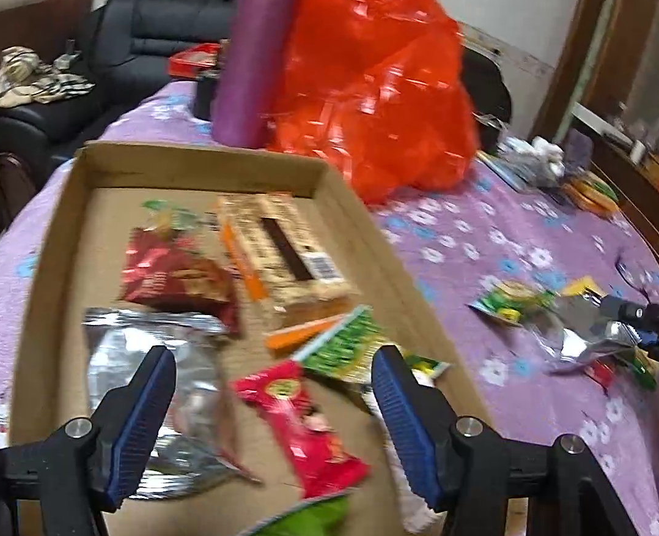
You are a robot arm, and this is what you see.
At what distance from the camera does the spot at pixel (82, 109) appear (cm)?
Around 99.2 centimeters.

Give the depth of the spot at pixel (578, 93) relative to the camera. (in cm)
Around 141.1 centimeters.

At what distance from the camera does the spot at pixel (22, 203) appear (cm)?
Around 96.9 centimeters.

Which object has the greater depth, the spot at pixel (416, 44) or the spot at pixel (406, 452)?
The spot at pixel (416, 44).

